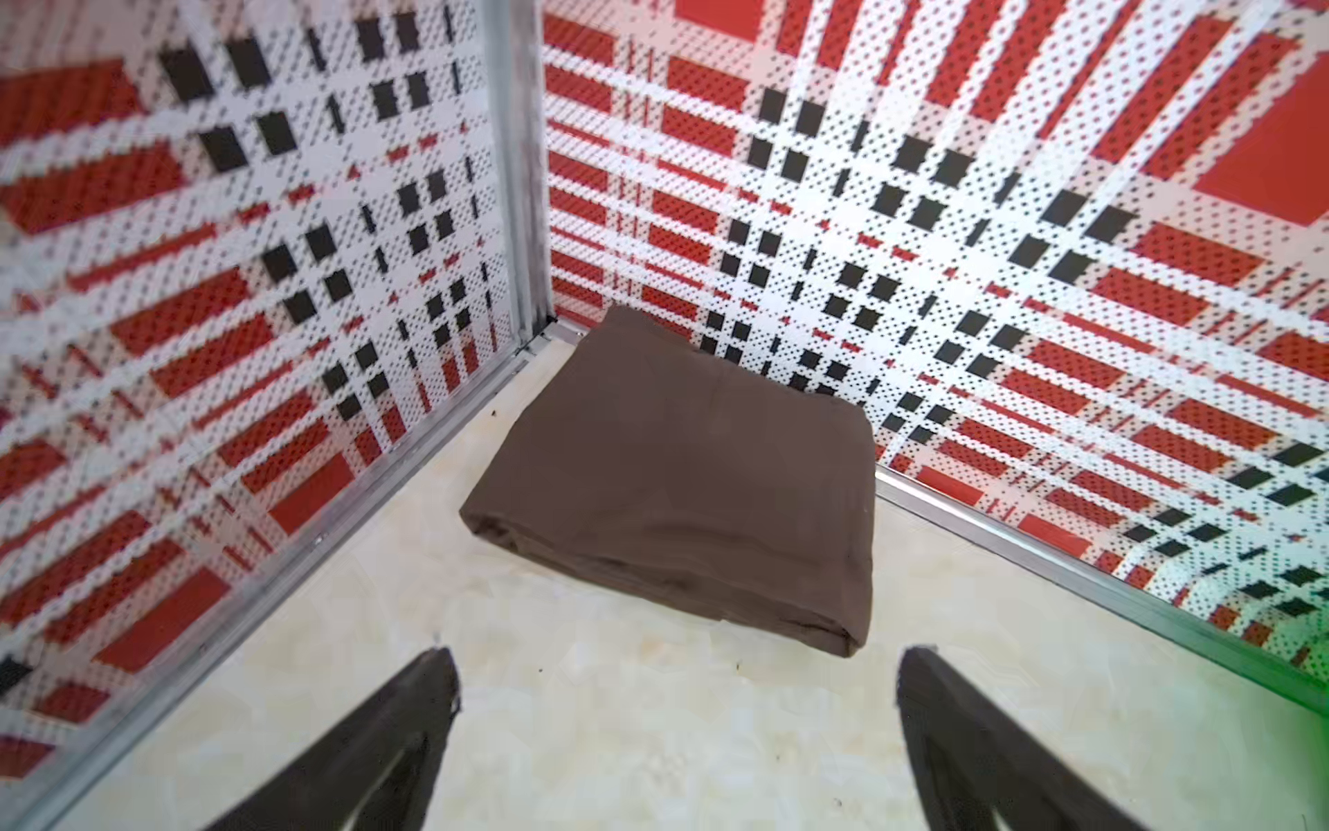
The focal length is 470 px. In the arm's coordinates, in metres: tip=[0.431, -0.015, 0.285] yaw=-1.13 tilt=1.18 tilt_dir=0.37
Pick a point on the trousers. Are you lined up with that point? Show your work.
Trousers: pixel (684, 489)
Going straight down, the gripper lands at: (604, 786)
Error right in the image ≈ 0.050 m
Error up in the image ≈ 0.190 m
Image right, in the arm's axes = (cos(yaw), sin(yaw)) = (cos(-1.13), sin(-1.13)) = (0.427, -0.904)
Image up, in the arm's axes = (-sin(yaw), cos(yaw)) = (0.904, 0.427)
Move = error right · image right + error up · image up = 0.050 · (0.427, -0.904) + 0.190 · (0.904, 0.427) = (0.193, 0.036) m
New position = tip + move = (0.431, -0.015) + (0.193, 0.036) = (0.624, 0.021) m
Distance to move = √(0.193² + 0.036²) = 0.196 m
Lined up (within 0.02 m)? 0.196 ≥ 0.02, so no
